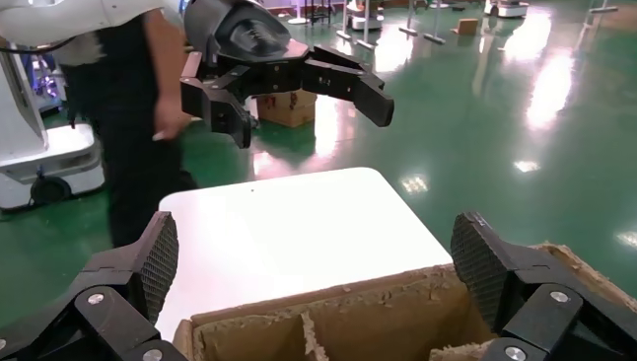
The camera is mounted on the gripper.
So how far away from us is the white desk at 297,232 in this picture? (in cm) Roughly is fine. Digits only.
90
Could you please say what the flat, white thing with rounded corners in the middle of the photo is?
A white table top
depth of the spot at 223,46
(in cm) Roughly is fine. Digits only.
35
what's the real distance the white desk at 297,232 to the spot at 223,46
(in cm) Roughly is fine. Digits only.
59
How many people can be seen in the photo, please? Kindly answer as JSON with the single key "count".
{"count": 1}
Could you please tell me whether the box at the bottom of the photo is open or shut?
Open
